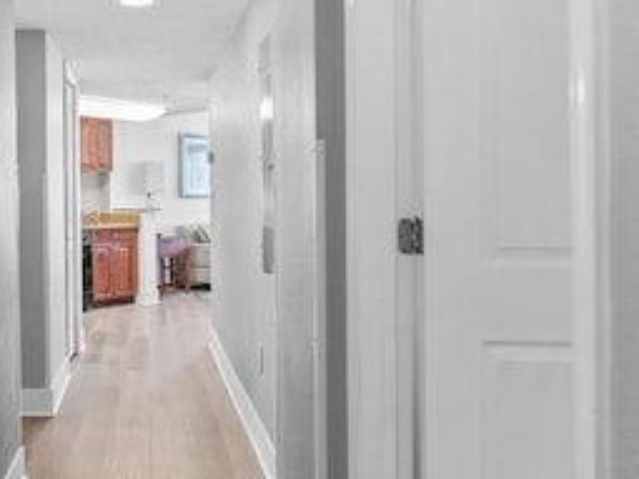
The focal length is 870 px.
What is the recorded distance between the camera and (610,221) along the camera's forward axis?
1085mm

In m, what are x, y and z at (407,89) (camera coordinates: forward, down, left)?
(2.12, -0.36, -0.20)

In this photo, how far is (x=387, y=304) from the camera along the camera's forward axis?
2.15m

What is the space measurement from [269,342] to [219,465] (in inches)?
22.9

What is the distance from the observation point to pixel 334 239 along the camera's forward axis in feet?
7.64

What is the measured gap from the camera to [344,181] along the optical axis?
7.47 feet

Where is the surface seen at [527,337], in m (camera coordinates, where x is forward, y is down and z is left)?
(2.08, 0.22, -0.45)

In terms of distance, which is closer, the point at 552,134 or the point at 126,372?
the point at 552,134

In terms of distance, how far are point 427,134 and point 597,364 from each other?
1025 millimetres

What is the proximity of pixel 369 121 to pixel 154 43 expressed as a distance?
335 cm

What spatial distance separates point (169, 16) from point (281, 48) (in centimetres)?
162

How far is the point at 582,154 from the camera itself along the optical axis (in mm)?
1119

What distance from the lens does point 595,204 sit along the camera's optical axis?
1100 mm

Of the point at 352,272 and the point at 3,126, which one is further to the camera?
the point at 3,126

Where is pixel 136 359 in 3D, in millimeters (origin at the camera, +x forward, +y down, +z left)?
(6069, 859, 1301)

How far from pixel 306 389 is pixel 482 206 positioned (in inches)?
34.5

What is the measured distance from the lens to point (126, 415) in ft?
15.0

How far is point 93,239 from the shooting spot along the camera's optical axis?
8700mm

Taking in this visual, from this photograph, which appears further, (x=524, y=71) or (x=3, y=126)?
(x=3, y=126)

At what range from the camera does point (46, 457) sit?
12.5 feet

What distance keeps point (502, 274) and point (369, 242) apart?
0.30 m

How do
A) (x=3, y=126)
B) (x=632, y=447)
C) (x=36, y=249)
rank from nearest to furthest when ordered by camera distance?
(x=632, y=447), (x=3, y=126), (x=36, y=249)

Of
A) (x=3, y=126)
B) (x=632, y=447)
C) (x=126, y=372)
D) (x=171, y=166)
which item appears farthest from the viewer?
(x=171, y=166)
